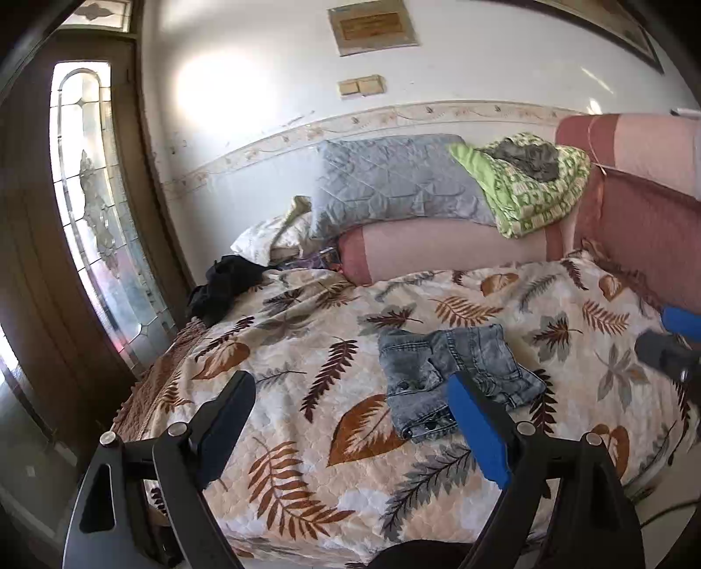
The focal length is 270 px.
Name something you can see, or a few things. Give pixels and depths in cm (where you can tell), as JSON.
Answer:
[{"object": "green patterned blanket", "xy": [526, 188], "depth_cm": 60.3}, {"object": "leaf-print bedspread", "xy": [307, 438], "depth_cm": 37.4}, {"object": "black garment", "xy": [224, 280], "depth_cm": 85.3}, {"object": "grey quilted pillow", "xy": [394, 180], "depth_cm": 77.6}, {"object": "glazed wooden door", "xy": [92, 210]}, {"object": "grey denim pants", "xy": [438, 363], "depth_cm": 40.3}]

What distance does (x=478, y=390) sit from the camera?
0.096 meters

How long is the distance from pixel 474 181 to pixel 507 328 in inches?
18.73

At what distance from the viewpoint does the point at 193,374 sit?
55.3cm

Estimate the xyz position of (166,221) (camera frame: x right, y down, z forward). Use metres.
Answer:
(-0.917, -0.399, 1.075)

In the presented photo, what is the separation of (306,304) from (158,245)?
0.914m

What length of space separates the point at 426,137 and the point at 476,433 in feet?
3.314

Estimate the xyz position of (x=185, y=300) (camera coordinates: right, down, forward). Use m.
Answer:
(-0.853, -0.005, 1.214)

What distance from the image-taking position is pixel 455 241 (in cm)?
78.3

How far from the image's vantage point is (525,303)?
1.845ft

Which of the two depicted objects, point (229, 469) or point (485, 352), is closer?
point (229, 469)

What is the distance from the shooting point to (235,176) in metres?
1.068

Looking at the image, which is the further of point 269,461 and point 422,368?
point 422,368

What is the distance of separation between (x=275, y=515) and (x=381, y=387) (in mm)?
278

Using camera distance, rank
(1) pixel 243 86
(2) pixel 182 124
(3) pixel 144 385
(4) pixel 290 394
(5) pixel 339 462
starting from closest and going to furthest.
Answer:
(5) pixel 339 462, (4) pixel 290 394, (3) pixel 144 385, (1) pixel 243 86, (2) pixel 182 124

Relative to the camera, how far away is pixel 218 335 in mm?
710

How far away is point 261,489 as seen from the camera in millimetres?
300

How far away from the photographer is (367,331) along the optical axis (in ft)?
2.009
